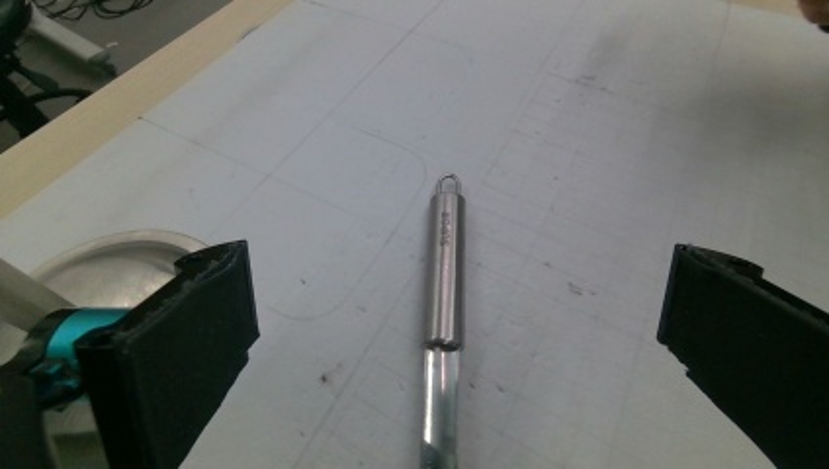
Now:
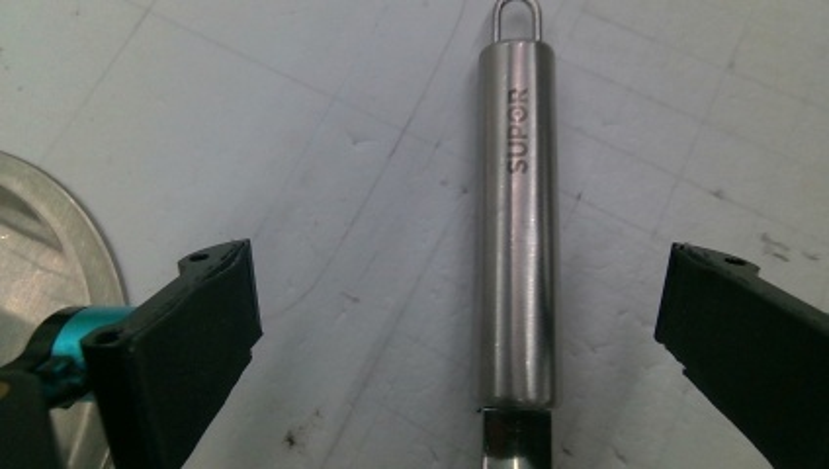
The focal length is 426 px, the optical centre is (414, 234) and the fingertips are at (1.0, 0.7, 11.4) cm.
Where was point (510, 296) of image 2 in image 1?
[440, 297]
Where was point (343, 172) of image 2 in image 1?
[361, 250]
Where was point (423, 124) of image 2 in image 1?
[403, 229]
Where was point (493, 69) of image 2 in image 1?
[436, 204]
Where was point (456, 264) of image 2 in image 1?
[416, 294]
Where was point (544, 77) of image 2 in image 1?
[460, 207]
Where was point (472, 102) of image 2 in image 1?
[426, 220]
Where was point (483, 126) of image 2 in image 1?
[431, 229]
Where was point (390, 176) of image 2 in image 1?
[385, 253]
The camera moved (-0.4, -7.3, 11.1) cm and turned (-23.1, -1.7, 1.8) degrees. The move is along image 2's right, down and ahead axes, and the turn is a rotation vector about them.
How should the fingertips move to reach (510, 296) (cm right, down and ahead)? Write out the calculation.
Match in image 1: (440, 297)
Lens distortion: small
With the camera's turn undone = (440, 297) rotated by (23.1, 1.7, -1.8) degrees = (453, 121)
Parallax in y = 121 − 296 = -175 px
Pixels from centre = 121 − 234 = -113 px
Depth = (focal length × move down − pixels from centre × move ahead) ÷ parallax = (426 × (-7.3) − (-113) × 11.1) ÷ (-175) = (-3109.8 − (-1254.3)) ÷ (-175) = -1855.5 ÷ (-175) = 10.6 cm
Right of the camera = (x − centre x) × depth ÷ focal length = (510 − 414) × 10.6 ÷ 426 = 2.4 cm
Down from the camera = (y − centre y) × depth ÷ focal length = (296 − 234) × 10.6 ÷ 426 = 1.5 cm
From the fingertips = (right, down, depth) − fingertips = (2.4, 1.5, 10.6) − (1.0, 0.7, 11.4) = (1.4, 0.8, -0.8) cm
Between the fingers? yes
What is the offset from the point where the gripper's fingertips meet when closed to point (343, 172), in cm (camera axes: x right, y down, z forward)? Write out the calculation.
Match in image 1: (361, 250)
Lens distortion: small
With the camera's turn undone = (361, 250) rotated by (23.1, 1.7, -1.8) degrees = (368, 73)
Parallax in y = 73 − 172 = -99 px
Pixels from centre = 73 − 234 = -161 px
Depth = (focal length × move down − pixels from centre × move ahead) ÷ parallax = (426 × (-7.3) − (-161) × 11.1) ÷ (-99) = (-3109.8 − (-1787.1)) ÷ (-99) = -1322.7 ÷ (-99) = 13.4 cm
Right of the camera = (x − centre x) × depth ÷ focal length = (343 − 414) × 13.4 ÷ 426 = -2.2 cm
Down from the camera = (y − centre y) × depth ÷ focal length = (172 − 234) × 13.4 ÷ 426 = -2.0 cm
From the fingertips = (right, down, depth) − fingertips = (-2.2, -2.0, 13.4) − (1.0, 0.7, 11.4) = (-3.2, -2.7, 2.0) cm
Between the fingers? no
